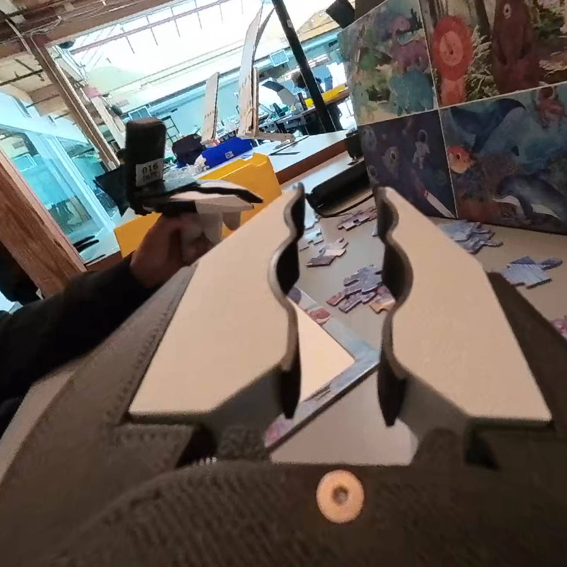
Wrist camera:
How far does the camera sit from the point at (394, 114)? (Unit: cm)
38.6 centimetres.

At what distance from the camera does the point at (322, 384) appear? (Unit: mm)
269 millimetres.

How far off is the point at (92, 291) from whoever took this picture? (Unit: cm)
53.5 centimetres.

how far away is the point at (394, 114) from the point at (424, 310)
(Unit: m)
0.370 metres.

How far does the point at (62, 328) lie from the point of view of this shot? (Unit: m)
0.533 metres.

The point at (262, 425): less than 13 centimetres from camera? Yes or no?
Yes.

